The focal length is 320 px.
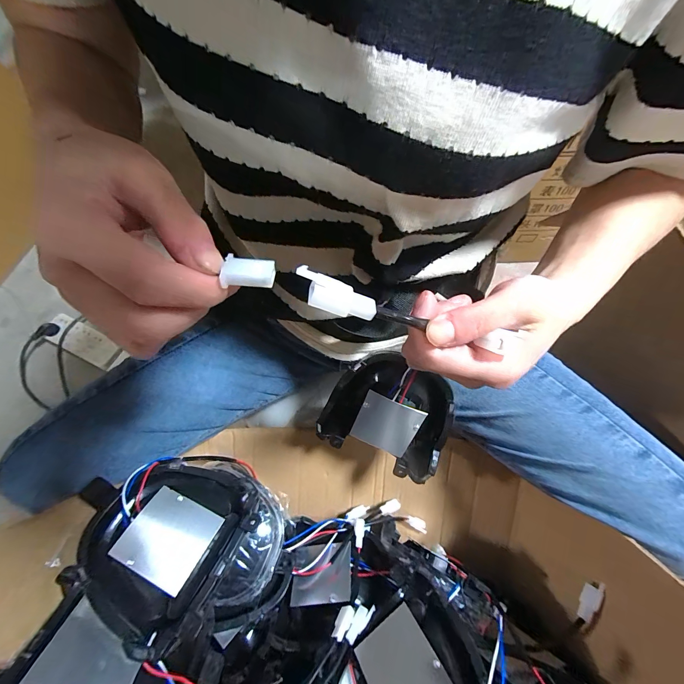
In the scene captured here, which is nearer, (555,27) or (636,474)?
(555,27)

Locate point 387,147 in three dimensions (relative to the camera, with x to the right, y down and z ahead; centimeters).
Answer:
(2.1, -9.0, 14.8)

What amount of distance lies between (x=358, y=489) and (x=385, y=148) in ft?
1.423

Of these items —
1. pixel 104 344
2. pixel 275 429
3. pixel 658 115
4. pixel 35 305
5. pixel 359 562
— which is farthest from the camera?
pixel 35 305

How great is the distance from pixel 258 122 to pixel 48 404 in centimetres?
102.2

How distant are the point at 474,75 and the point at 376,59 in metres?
0.040

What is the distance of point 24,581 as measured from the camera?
260 millimetres

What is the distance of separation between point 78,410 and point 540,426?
17.90 inches

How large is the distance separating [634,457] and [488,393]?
0.128m

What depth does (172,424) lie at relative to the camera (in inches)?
13.47

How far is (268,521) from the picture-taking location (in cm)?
34.8

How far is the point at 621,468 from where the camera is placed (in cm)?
28.3

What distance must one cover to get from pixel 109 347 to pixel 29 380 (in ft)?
0.716

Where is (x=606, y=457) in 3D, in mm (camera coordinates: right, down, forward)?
(240, 105, 290)

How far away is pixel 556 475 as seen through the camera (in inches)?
12.31

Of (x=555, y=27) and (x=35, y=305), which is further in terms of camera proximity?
(x=35, y=305)

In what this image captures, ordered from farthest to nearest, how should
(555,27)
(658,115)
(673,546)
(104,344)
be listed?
(104,344) > (673,546) > (658,115) > (555,27)

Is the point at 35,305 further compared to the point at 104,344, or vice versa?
the point at 35,305

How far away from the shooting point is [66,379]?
0.797 meters

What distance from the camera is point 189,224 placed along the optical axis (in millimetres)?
123

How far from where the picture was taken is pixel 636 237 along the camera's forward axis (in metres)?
0.214

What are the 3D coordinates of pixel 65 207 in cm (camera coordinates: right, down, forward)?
(-9.3, -4.5, 10.7)

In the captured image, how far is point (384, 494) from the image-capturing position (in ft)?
1.517
